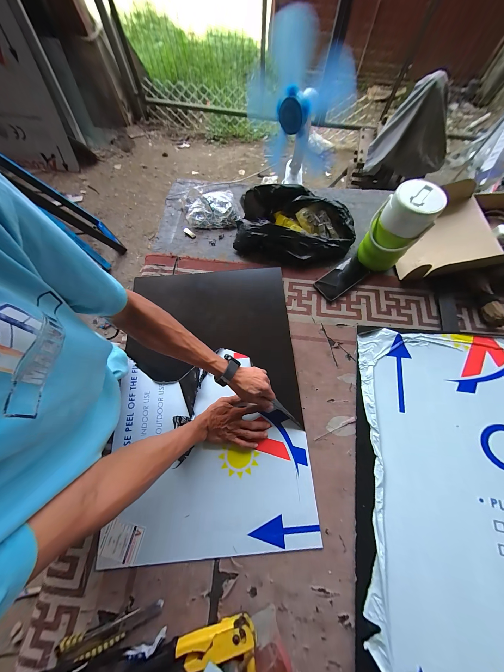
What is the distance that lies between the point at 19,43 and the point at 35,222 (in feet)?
8.881

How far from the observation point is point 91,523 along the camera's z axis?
0.233 metres

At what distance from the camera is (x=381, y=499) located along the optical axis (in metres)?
0.445

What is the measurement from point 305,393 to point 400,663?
0.459 metres

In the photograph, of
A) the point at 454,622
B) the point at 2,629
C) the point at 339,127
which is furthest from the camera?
the point at 339,127

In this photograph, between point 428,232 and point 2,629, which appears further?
point 2,629

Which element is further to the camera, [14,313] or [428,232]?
[428,232]

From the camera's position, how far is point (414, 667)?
356mm

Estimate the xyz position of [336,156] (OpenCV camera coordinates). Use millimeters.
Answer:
(802, -1706, 2042)

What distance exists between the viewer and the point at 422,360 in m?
0.536

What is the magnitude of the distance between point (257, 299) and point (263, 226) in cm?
21.3

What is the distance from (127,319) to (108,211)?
1.987 meters

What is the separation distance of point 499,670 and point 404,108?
1.512 meters

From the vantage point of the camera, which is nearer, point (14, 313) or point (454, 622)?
point (14, 313)

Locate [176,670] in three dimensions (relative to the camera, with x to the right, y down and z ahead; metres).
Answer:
(-0.127, 0.561, 0.360)

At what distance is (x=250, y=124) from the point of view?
6.970 ft

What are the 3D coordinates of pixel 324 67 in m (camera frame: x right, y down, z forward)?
(0.605, -2.245, 1.796)

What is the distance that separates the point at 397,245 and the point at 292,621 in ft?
2.738

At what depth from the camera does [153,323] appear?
0.363 m

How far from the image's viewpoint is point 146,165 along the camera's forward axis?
205.3 centimetres

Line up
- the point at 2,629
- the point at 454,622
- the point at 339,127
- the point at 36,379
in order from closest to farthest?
the point at 36,379 → the point at 454,622 → the point at 2,629 → the point at 339,127

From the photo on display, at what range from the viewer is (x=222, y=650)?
1.200ft

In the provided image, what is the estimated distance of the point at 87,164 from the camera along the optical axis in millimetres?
1937
